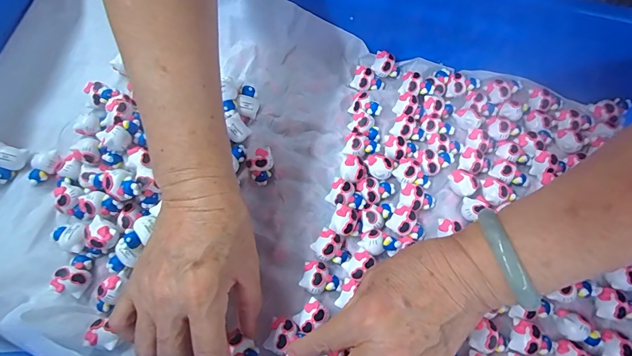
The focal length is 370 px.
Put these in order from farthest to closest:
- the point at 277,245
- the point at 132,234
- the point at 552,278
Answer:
the point at 277,245 → the point at 132,234 → the point at 552,278

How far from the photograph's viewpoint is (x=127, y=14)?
9.04 inches

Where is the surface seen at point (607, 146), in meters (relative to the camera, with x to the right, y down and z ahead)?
(0.173, -0.019, 0.218)

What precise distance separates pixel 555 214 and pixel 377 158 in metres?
0.166

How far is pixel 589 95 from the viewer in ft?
1.328

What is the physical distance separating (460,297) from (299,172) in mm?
184

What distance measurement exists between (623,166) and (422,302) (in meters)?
0.132

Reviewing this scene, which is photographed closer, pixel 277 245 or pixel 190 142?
pixel 190 142

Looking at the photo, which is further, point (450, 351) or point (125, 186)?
point (125, 186)

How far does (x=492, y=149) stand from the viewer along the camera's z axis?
37.0 cm

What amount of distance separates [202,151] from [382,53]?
0.244m

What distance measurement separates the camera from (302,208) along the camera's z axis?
1.126 feet

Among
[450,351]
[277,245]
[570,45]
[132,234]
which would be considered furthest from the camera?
[570,45]

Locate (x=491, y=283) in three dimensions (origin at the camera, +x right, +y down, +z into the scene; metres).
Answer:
(0.107, 0.064, 0.224)

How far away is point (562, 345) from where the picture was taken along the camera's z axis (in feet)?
0.973

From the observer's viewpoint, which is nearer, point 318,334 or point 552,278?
point 552,278

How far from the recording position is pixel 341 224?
12.64 inches

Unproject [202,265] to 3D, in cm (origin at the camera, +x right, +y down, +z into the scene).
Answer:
(-7.0, 5.4, 22.5)

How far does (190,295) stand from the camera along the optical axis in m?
0.216

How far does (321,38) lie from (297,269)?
0.813 feet

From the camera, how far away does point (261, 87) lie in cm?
39.6

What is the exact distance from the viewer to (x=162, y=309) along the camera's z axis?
22.3 centimetres

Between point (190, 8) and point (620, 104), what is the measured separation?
42.9cm
